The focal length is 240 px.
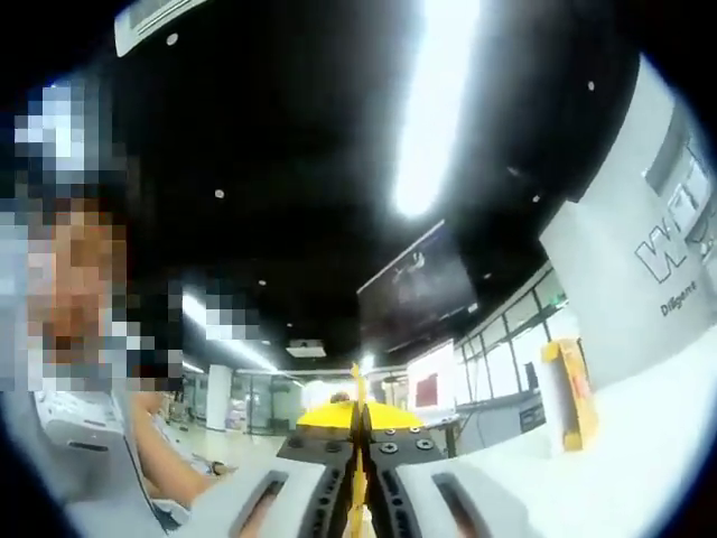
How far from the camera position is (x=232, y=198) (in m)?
1.99

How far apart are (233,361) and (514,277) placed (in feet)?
20.50

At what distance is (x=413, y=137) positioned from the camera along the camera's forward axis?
57.09 inches

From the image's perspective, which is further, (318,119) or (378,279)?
(318,119)

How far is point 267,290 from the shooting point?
3.29m

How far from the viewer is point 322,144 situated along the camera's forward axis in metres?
1.68

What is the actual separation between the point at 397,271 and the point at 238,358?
5.34 m

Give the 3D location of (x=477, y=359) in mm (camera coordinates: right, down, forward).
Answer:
(2635, 1538, 4749)

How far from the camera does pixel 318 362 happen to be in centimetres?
553.4

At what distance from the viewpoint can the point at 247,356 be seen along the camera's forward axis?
5061 millimetres

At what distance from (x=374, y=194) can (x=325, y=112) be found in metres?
0.94

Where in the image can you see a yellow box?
(566,392)

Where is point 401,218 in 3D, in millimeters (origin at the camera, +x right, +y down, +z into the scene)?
(429, -778, 2411)

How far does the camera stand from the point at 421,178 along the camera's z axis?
175.7 cm

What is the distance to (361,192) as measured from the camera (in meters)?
2.13

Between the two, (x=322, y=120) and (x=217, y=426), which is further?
(x=217, y=426)

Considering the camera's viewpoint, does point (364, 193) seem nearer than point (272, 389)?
Yes

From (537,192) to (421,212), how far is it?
4.947 feet
